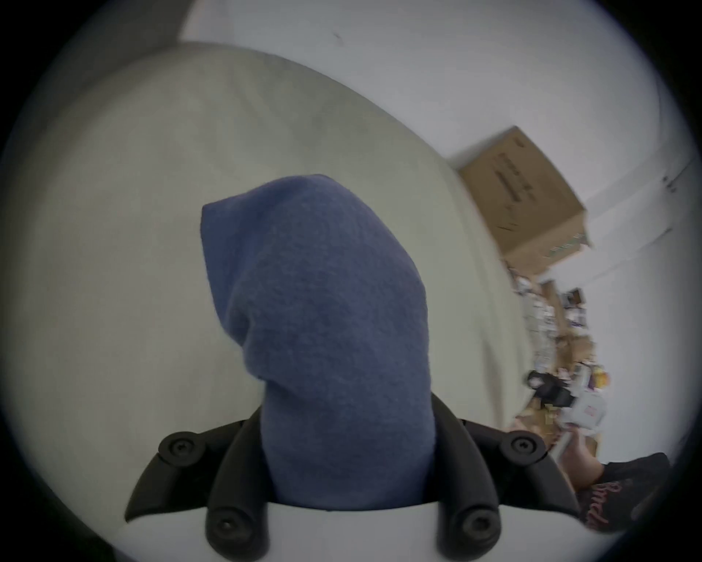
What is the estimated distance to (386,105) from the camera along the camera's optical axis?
0.688 m

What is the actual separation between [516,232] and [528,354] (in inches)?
20.98

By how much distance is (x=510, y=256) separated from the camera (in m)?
0.785

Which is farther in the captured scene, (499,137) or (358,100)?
(499,137)

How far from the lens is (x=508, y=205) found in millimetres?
768

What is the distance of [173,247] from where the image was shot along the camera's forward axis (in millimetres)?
123

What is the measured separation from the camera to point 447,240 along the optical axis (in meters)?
0.413

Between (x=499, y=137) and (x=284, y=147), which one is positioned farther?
(x=499, y=137)

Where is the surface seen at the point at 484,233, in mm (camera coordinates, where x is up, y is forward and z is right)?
(200, 736, 552)

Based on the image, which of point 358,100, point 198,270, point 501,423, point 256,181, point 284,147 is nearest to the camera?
point 198,270

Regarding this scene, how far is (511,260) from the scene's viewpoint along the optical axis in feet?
2.703

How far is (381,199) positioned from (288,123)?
7.81 inches

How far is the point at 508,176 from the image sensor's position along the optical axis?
75.9 centimetres

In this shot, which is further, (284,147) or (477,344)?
(477,344)

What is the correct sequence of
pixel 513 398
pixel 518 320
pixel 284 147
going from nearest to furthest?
pixel 284 147
pixel 513 398
pixel 518 320

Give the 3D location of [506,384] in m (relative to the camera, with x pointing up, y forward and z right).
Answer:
(-0.254, 0.378, 0.383)

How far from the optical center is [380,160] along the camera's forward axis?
38.2 cm

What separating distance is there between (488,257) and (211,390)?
786 millimetres

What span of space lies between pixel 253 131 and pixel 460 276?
0.433 m

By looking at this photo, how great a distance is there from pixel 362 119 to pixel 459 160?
32.61 inches

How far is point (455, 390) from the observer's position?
0.248 meters

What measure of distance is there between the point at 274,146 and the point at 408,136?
680mm

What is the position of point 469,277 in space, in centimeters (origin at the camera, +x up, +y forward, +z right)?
(1.0, 41.5, 26.2)
